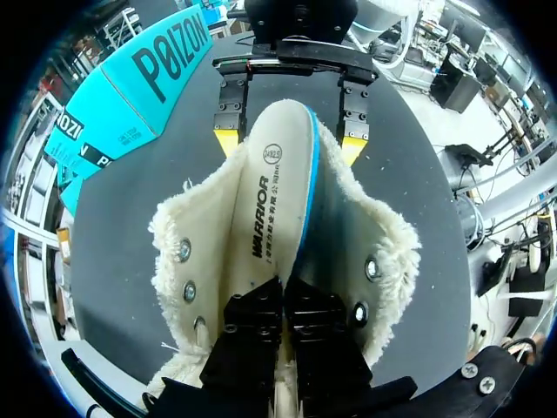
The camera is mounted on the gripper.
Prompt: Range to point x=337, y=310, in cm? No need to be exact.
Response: ~7 centimeters

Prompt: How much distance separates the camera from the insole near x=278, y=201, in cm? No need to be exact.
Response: ~10 centimeters

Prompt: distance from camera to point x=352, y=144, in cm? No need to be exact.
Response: ~13 centimeters

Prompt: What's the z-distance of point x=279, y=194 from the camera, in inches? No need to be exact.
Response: ~4 inches

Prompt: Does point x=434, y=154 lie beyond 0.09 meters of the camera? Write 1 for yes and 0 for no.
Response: 1

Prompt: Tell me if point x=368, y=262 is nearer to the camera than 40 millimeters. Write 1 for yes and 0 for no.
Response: 0

